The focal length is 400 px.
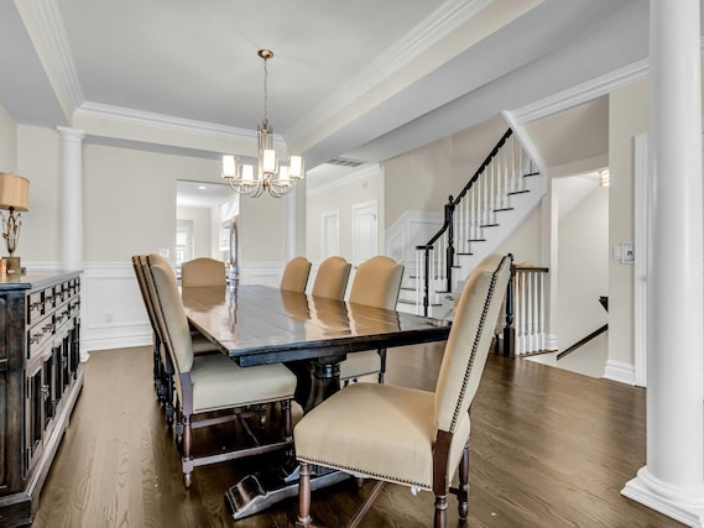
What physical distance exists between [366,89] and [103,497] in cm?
346

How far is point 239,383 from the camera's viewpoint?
69.9 inches

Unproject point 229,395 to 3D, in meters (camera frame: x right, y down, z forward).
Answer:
(-0.53, 0.57, 1.76)

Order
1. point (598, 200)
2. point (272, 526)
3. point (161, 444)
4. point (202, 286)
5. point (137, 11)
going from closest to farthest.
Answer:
1. point (272, 526)
2. point (161, 444)
3. point (137, 11)
4. point (202, 286)
5. point (598, 200)

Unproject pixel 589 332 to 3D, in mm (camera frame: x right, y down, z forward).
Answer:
(3228, 926, 5516)

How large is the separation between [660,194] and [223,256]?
9.39 m

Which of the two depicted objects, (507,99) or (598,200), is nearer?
(507,99)

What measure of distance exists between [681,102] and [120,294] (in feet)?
16.9

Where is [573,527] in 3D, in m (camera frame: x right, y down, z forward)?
(0.82, 0.98, 1.51)

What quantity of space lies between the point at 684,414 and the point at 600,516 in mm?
527

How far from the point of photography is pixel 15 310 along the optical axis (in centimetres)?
152

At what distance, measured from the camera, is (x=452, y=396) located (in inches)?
45.2

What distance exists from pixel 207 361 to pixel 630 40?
137 inches

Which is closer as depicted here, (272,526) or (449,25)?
(272,526)

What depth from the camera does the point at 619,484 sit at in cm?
181

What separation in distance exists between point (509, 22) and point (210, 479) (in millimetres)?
2885

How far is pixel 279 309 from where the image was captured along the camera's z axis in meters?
2.34

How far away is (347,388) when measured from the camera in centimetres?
160

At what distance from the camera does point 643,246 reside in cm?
319

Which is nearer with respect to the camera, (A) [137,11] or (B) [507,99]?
(A) [137,11]

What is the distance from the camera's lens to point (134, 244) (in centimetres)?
476

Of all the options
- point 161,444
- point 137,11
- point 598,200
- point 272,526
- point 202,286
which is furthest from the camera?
point 598,200

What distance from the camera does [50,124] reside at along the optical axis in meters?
3.95
